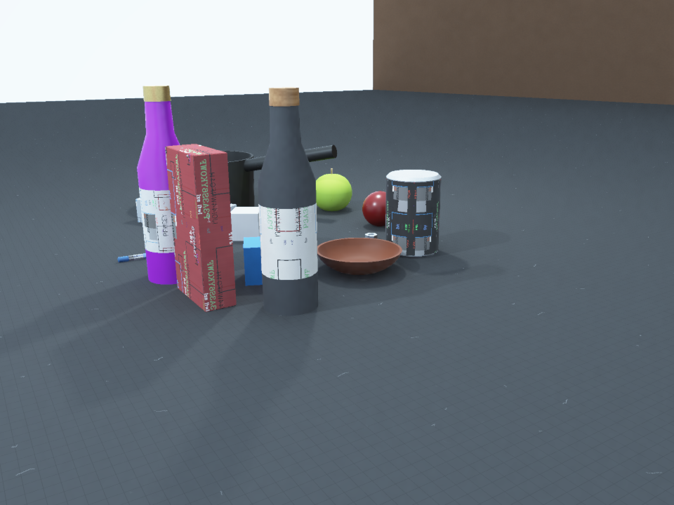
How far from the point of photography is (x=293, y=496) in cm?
38.0

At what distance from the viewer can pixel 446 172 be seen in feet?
4.89

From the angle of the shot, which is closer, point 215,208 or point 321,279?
point 215,208

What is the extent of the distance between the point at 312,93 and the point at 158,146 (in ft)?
16.35

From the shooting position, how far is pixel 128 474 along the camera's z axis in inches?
15.82

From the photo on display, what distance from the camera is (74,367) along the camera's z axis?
1.787ft

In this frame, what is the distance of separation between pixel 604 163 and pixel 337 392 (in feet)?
4.40

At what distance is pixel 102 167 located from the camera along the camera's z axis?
161.0cm

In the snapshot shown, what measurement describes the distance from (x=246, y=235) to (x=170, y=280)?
0.20 meters

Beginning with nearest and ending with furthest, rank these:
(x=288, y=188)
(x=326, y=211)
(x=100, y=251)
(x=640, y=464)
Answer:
(x=640, y=464) → (x=288, y=188) → (x=100, y=251) → (x=326, y=211)

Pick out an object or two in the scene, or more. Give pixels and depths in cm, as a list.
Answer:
- bowl (359, 254): 83.3 cm
- box (201, 224): 63.7 cm

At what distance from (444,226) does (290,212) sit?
0.44 metres

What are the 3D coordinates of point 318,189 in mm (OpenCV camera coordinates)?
(-32, -110, 1083)

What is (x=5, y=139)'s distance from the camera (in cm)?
226.9

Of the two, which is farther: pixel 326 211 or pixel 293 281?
pixel 326 211

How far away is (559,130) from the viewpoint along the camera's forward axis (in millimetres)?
2373

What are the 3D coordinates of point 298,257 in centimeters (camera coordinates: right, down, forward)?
(-4.0, 0.5, 63.6)

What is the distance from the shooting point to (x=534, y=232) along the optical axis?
0.96 metres
